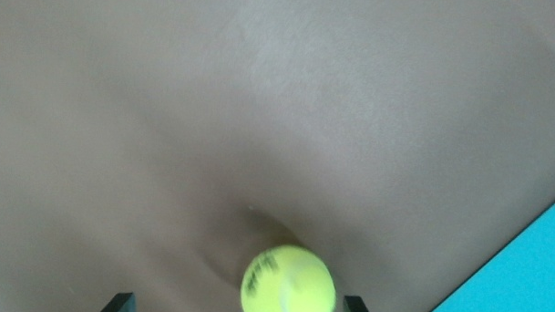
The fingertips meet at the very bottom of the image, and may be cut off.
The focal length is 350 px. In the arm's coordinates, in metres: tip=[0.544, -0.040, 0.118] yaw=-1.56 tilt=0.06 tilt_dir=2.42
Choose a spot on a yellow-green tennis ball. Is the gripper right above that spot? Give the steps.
Yellow-green tennis ball: pixel (288, 295)
Where the gripper would land: (257, 226)
Gap right in the picture ~ 0.023 m
Gap up in the picture ~ -0.027 m
Picture right, in the arm's axes = (cos(yaw), sin(yaw)) = (cos(-1.56), sin(-1.56)) = (0.011, -1.000)
Picture up, in the arm's axes = (-sin(yaw), cos(yaw)) = (1.000, 0.011)
Move = gap right * picture right + gap up * picture up = 0.023 * (0.011, -1.000) + (-0.027) * (1.000, 0.011) = (-0.027, -0.023) m
New position = tip + move = (0.544, -0.040) + (-0.027, -0.023) = (0.517, -0.063) m
Length of the move = sqrt((-0.027)**2 + (-0.023)**2) = 0.035 m
Lined up (within 0.02 m)? 0.035 >= 0.02, so no
